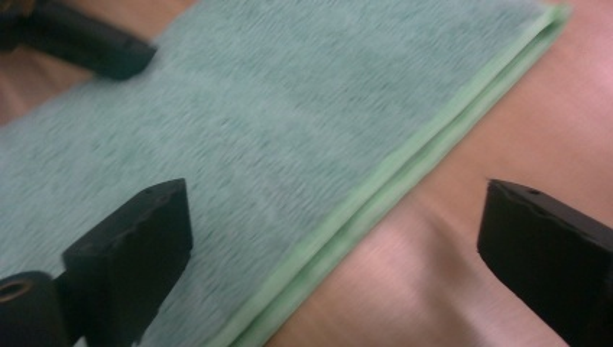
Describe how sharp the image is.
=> The image is rather soft and grainy, and the far areas look blurry.
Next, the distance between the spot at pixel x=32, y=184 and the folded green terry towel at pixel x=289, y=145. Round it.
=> 0.11 metres
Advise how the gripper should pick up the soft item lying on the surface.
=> Pinch it firmly along a folded edge and lift slowly so the layers stay together.
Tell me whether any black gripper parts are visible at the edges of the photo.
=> Yes, there are.
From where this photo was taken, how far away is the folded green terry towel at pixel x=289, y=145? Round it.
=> 0.12 metres
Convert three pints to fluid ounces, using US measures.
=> Three US pints equal 48 US fluid ounces.
